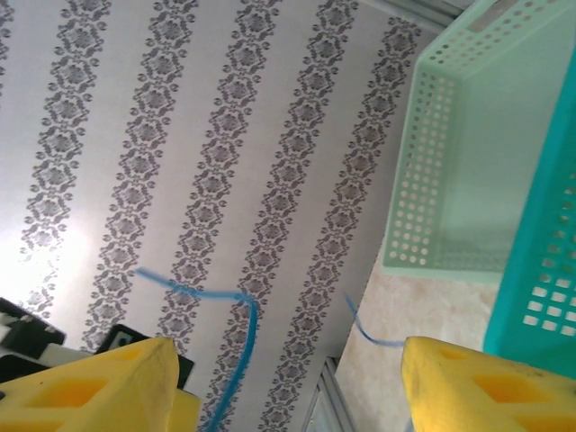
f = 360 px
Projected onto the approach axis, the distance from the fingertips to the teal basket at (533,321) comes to 12.3 centimetres.
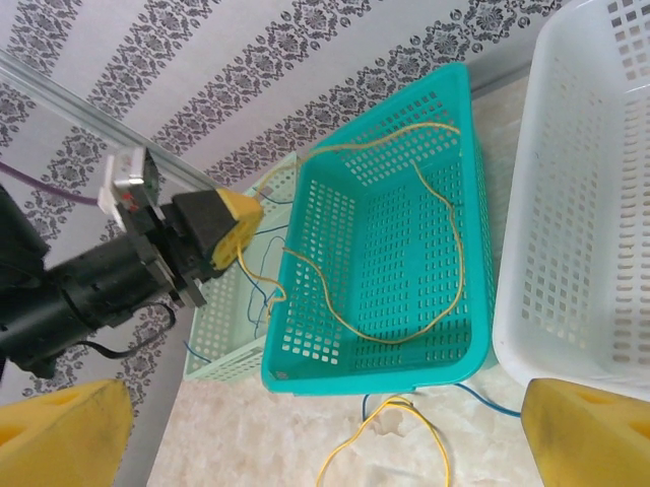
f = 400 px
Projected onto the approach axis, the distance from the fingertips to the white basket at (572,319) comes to 18.4 centimetres.
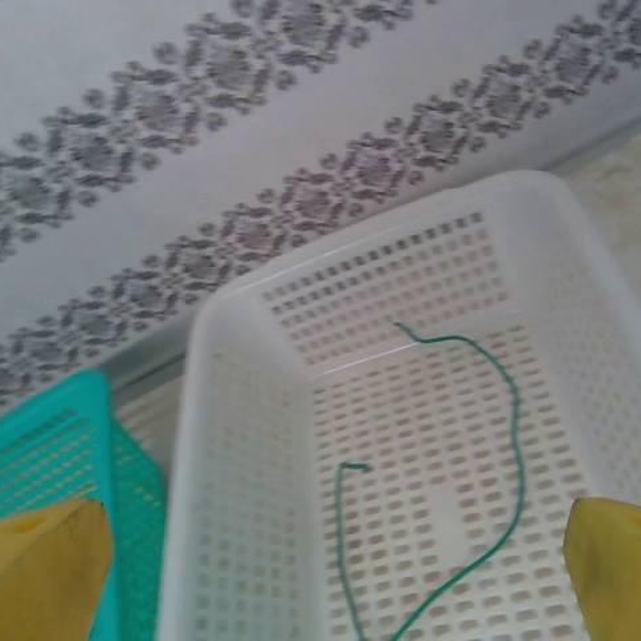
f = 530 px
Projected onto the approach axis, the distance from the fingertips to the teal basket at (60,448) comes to 27.5 centimetres.
